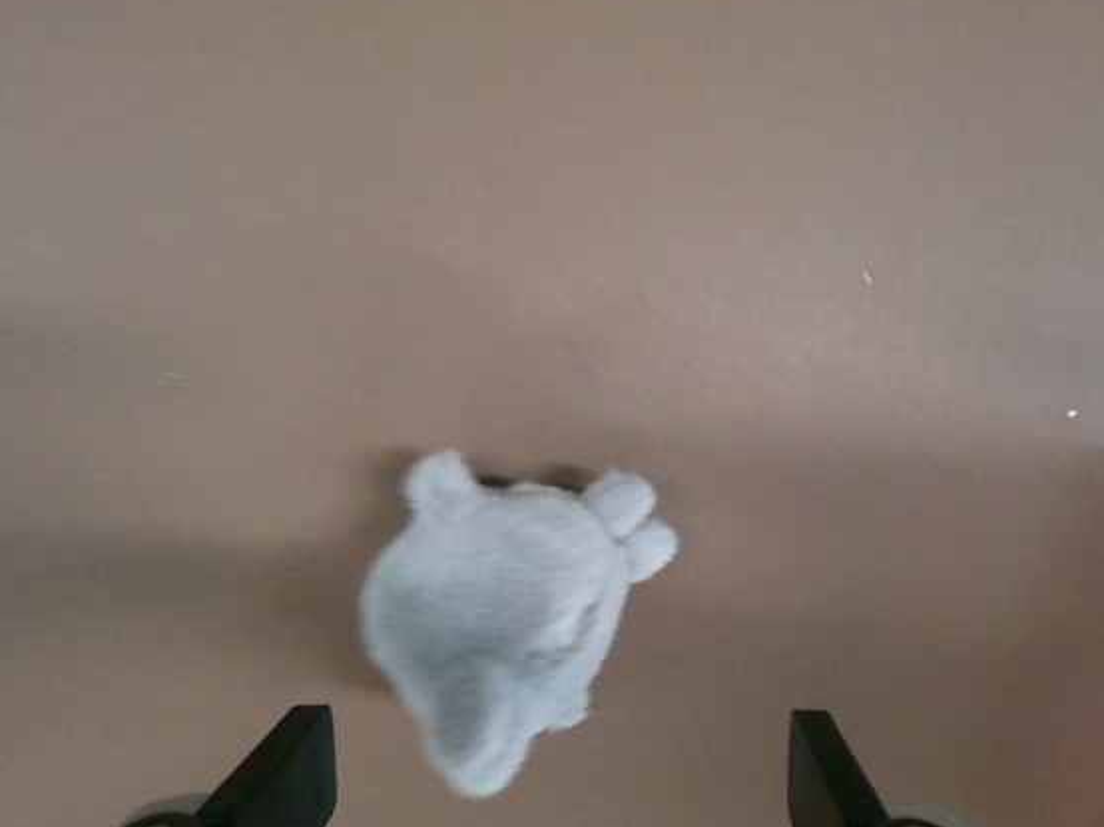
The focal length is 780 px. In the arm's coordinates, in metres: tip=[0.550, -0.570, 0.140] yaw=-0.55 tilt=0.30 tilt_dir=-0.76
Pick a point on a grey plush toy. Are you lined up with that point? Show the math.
Grey plush toy: pixel (501, 634)
Where the gripper would land: (503, 627)
Gap right in the picture: about -0.001 m
Gap up in the picture: about -0.002 m
Picture right, in the arm's axes = (cos(yaw), sin(yaw)) = (cos(-0.55), sin(-0.55)) = (0.853, -0.523)
Picture up, in the arm's axes = (-sin(yaw), cos(yaw)) = (0.523, 0.853)
Move = gap right * picture right + gap up * picture up = -0.001 * (0.853, -0.523) + (-0.002) * (0.523, 0.853) = (-0.002, -0.001) m
Goal = tip + move = (0.550, -0.570) + (-0.002, -0.001) = (0.548, -0.571) m
Length of the move = sqrt((-0.002)^2 + (-0.001)^2) = 0.002 m
Lined up (within 0.02 m)? 0.002 < 0.02, so yes
